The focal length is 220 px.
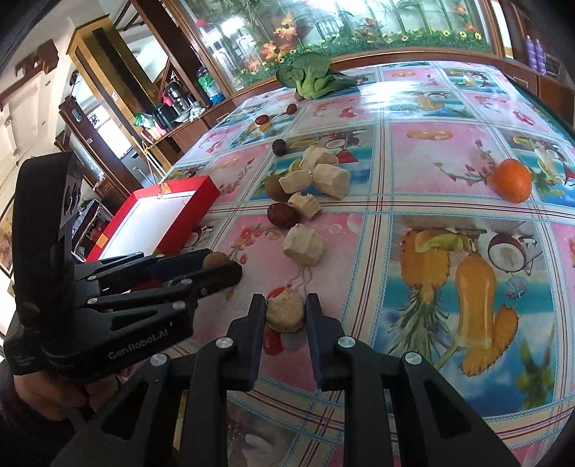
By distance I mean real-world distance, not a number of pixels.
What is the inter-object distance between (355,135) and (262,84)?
1.246m

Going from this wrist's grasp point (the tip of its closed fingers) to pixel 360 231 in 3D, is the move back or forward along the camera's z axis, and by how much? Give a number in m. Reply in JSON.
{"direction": "forward", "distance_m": 0.019}

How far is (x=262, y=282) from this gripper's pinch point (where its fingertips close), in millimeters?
33

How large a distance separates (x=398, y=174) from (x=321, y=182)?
0.069m

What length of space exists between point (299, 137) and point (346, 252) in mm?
206

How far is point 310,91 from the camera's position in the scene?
366 millimetres

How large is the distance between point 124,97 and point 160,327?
7.738 ft

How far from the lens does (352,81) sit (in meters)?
0.333

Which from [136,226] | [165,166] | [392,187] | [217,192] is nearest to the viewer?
[392,187]

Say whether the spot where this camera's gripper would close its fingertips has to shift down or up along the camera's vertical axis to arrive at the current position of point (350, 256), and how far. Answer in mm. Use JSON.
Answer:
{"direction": "up", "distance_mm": 28}

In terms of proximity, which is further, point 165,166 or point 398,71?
point 165,166

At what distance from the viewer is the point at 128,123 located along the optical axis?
1.538m

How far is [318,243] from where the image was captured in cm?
13.9

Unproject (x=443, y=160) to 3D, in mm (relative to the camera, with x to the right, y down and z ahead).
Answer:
(143, -75, 153)

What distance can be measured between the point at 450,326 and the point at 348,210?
4.37 inches

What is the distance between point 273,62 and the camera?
1.020 metres

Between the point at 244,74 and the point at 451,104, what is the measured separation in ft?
4.643

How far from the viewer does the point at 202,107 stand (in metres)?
1.299

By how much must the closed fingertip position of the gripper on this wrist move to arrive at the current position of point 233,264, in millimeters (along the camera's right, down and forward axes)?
(-38, -21, 27)

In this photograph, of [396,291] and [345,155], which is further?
[345,155]

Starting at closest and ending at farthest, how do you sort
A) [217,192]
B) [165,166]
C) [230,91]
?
1. [217,192]
2. [230,91]
3. [165,166]

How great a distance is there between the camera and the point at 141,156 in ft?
6.120

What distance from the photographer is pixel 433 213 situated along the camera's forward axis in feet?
0.424

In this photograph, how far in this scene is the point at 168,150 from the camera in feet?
6.055

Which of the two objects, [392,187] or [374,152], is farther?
[374,152]

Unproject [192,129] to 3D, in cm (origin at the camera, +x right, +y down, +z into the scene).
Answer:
(-68.3, -83.6, 138.0)

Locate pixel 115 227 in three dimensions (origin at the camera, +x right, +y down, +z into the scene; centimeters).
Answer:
(-33.9, -3.1, 34.8)
